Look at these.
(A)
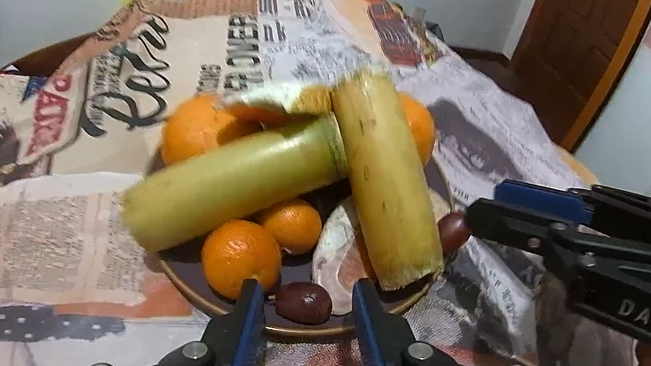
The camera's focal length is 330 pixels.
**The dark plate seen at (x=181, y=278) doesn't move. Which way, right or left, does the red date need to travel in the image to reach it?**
left

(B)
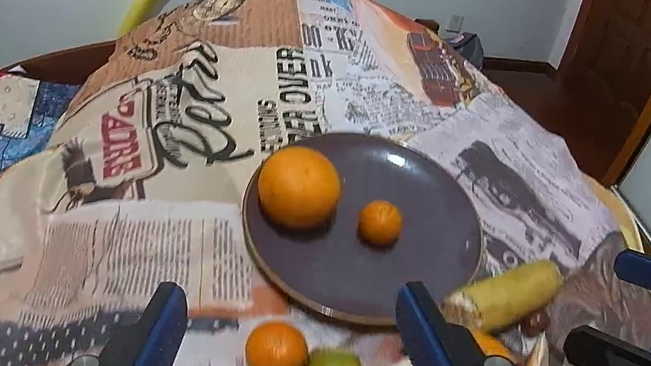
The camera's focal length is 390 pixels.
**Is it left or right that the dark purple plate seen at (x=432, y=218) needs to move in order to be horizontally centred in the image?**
left

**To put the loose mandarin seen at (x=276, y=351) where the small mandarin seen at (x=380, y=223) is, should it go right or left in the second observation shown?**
right

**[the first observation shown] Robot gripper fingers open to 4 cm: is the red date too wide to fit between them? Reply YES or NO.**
NO

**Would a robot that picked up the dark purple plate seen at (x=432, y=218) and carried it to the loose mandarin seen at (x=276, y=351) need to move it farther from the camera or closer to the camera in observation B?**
closer

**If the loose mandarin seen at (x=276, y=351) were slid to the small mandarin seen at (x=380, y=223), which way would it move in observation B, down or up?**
up

